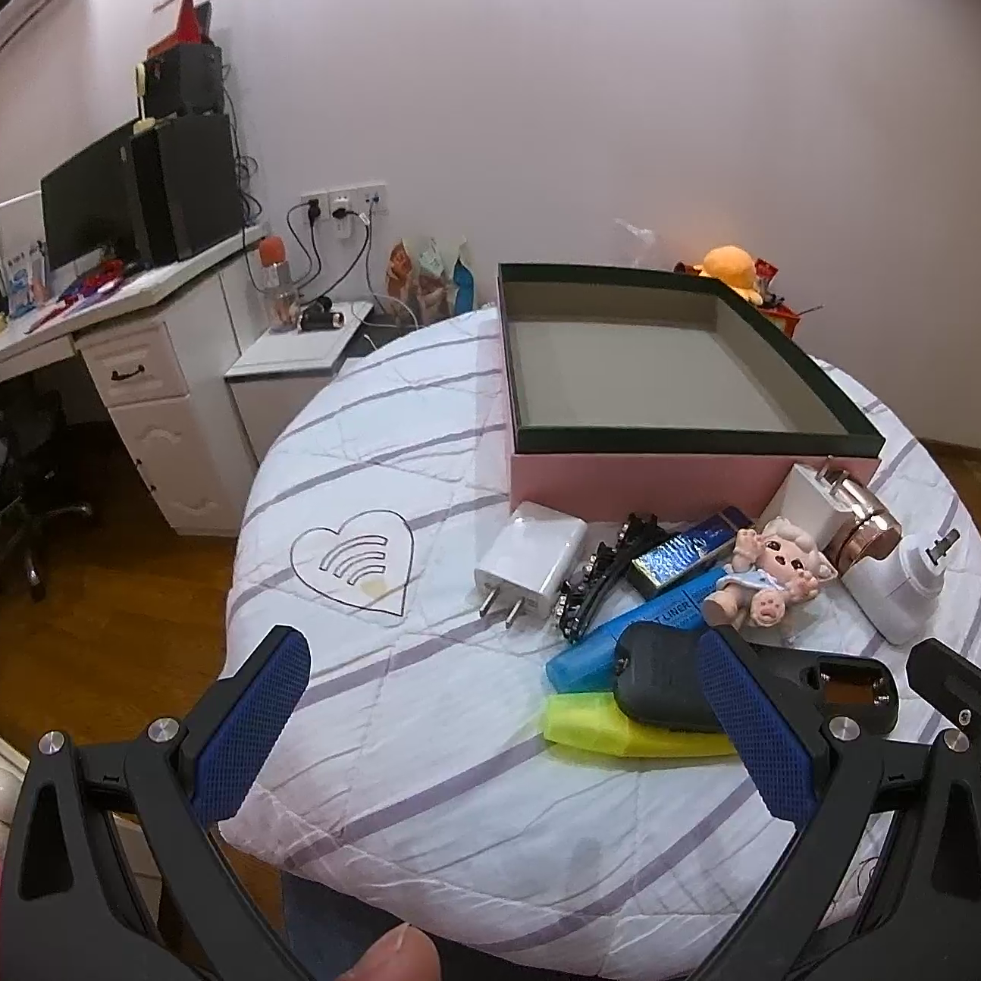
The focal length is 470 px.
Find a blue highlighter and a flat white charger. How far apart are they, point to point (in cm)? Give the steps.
Blue highlighter: at (593, 658), depth ≈ 17.5 cm
Flat white charger: at (531, 568), depth ≈ 20.4 cm
Offset in the image plane ≈ 4.0 cm
Depth offset = 20.4 - 17.5 = 2.9 cm
Straight-line distance = √(offset in the image plane² + depth offset²) = √(4.0² + 2.9²) = 4.9 cm
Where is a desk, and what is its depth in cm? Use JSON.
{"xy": [133, 328], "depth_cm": 71.0}
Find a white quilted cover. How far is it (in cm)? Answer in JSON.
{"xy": [372, 663], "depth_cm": 18.5}
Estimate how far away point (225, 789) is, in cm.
6.1
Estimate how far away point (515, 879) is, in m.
0.122
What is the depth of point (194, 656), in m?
0.902
